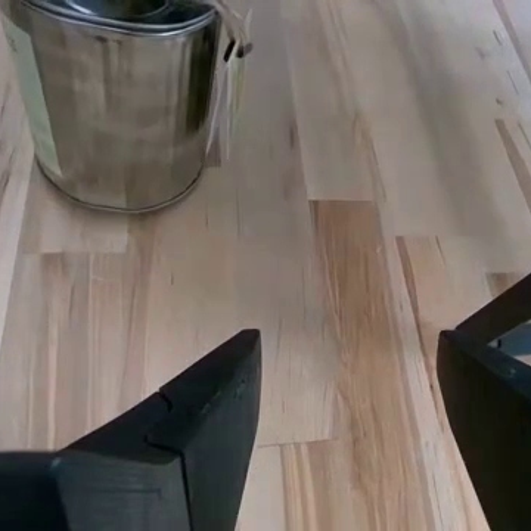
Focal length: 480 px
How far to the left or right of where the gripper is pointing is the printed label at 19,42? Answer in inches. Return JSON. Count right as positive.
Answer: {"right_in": -4.3}
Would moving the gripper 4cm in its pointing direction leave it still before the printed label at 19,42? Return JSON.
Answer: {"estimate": true}
